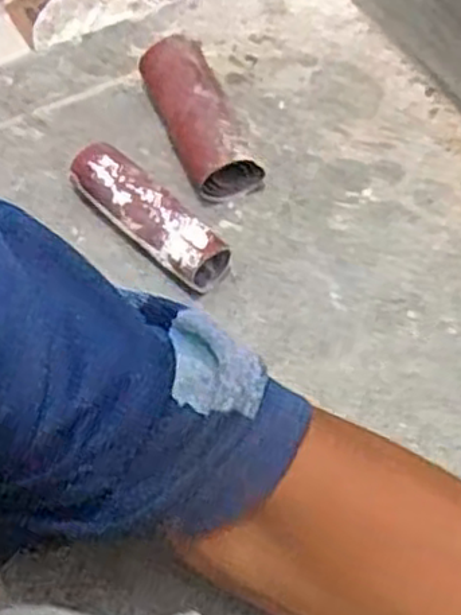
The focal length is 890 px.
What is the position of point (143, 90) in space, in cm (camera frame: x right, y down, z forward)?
(-5.1, -12.6, 51.4)

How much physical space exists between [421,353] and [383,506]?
15.6 centimetres

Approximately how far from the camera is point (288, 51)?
541mm

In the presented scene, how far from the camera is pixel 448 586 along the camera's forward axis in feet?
0.89

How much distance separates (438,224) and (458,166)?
0.04m

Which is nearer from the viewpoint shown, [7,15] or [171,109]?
[171,109]

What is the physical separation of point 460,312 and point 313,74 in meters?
0.18

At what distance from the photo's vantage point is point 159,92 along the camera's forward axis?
491 millimetres

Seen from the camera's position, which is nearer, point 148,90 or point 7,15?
point 148,90

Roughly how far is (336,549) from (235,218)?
0.22 m

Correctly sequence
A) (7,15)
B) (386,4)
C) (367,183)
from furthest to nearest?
1. (7,15)
2. (386,4)
3. (367,183)

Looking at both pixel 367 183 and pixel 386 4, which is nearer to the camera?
pixel 367 183

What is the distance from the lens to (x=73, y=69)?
53.4 cm

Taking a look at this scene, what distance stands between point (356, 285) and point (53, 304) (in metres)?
0.21

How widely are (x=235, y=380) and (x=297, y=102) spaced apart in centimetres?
27.4

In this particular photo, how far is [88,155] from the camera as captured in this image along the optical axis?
470mm

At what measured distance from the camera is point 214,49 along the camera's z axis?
1.785 ft

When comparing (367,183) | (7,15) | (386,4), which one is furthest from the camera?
(7,15)

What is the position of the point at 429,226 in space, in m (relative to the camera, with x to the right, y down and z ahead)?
(0.101, -0.041, 0.466)

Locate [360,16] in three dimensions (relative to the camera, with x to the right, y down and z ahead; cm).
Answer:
(8.0, -18.0, 55.8)

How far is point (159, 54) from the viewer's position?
49.3 cm

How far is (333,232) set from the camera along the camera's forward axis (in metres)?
0.46

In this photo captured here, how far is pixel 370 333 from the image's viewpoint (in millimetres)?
429
